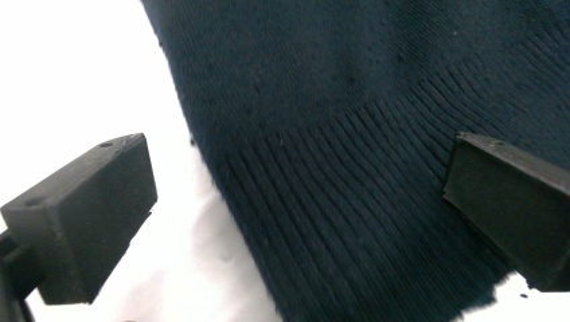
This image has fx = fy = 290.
Prompt: Locate the ribbed hem with one point. Don't guess: give None if it isn't shown.
Response: <375, 222>

Prompt: How far does the surface at <446, 204> lie from the point of view of this shot? Answer in centimetres. Number only.
Response: 9.6

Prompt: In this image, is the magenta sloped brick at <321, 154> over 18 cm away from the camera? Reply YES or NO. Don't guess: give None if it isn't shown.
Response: None

